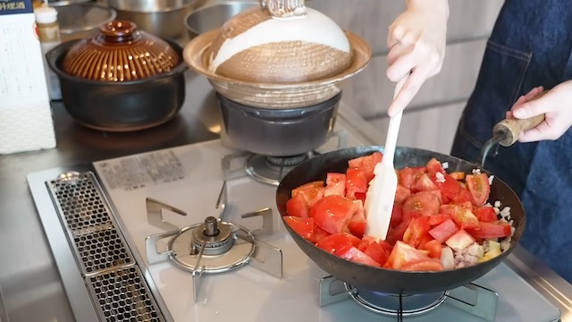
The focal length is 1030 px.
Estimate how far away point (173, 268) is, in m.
1.315
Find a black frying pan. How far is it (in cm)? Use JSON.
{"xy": [382, 274], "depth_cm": 113.4}
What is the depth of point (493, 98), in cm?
169.3
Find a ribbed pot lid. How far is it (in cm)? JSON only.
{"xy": [120, 55], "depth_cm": 157.3}
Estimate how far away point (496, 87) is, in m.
1.686
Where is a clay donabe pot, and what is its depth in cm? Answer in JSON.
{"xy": [126, 91], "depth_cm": 157.0}
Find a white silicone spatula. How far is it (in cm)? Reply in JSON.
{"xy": [383, 182], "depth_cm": 125.5}
